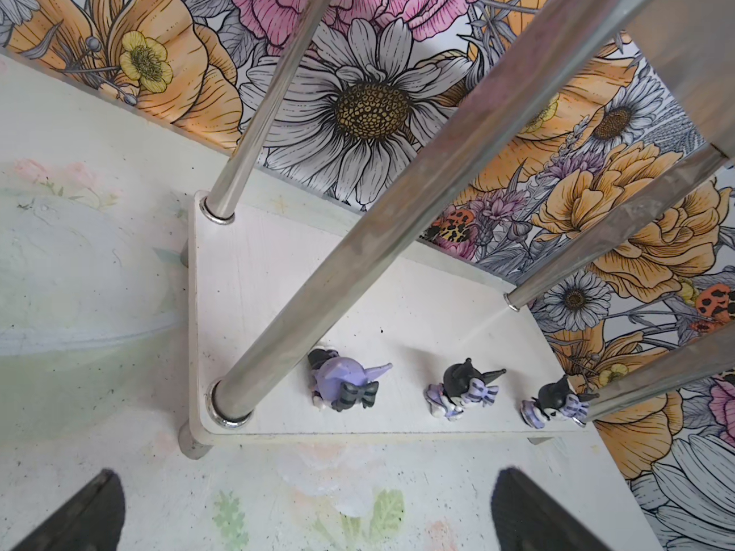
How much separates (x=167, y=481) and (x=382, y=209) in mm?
222

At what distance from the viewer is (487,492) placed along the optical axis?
1.418 ft

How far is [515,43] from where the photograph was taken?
11.1cm

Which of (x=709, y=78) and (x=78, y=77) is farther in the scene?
(x=78, y=77)

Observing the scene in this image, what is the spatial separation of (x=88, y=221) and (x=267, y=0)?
29.3 centimetres

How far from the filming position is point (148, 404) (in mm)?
250

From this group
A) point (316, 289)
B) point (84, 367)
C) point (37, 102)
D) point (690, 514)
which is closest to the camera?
point (316, 289)

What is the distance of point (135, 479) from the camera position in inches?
8.69

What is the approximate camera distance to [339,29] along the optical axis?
45.0 centimetres

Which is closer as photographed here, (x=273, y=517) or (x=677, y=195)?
(x=273, y=517)

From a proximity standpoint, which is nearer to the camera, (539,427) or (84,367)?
(84,367)

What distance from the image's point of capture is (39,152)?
0.993 ft

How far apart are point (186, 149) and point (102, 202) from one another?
0.146 metres

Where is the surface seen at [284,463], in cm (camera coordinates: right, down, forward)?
(-6.8, 13.9, 29.4)

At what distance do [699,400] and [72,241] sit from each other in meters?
0.896

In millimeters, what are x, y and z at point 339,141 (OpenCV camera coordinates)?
(-45, -183, 559)

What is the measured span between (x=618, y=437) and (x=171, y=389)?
0.792 metres

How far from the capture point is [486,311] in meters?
0.536

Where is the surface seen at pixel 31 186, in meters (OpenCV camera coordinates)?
(-0.280, -0.069, 0.280)

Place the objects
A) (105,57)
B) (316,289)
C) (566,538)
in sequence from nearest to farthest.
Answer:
1. (566,538)
2. (316,289)
3. (105,57)

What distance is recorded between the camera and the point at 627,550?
0.544 m

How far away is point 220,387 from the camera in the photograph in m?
0.214

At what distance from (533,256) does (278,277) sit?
2.364 feet
